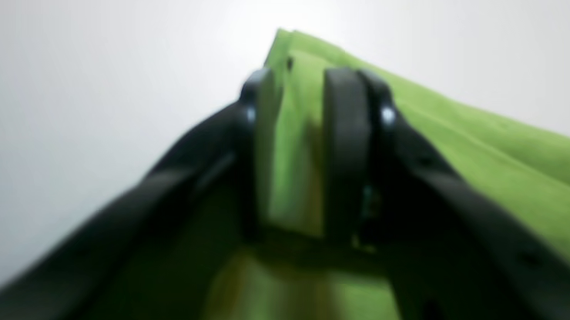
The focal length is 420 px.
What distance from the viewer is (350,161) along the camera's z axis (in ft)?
0.311

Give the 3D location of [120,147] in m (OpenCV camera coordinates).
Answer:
(-0.059, -0.005, 0.153)

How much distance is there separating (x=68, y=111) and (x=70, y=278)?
0.112 metres

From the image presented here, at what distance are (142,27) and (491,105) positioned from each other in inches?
5.65

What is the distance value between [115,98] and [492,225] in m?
0.134

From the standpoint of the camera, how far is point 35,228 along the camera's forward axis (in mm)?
147

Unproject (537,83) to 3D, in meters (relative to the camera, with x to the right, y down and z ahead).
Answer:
(0.108, -0.033, 0.171)

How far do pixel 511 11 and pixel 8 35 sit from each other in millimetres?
202

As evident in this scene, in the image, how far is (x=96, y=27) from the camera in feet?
0.514

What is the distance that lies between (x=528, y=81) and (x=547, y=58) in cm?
1.5

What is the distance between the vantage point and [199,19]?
0.531ft

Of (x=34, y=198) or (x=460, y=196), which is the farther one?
(x=34, y=198)

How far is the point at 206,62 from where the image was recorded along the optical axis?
0.526ft

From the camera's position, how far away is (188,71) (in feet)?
0.522

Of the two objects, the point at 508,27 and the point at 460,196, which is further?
the point at 508,27

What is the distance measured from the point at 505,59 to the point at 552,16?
3.3 centimetres

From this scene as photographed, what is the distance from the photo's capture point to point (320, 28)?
6.53 inches

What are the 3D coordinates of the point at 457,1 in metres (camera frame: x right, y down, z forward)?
(0.075, -0.069, 0.173)

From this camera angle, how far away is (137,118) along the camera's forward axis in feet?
0.509

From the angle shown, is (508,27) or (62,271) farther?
(508,27)

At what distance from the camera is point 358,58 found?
166 millimetres
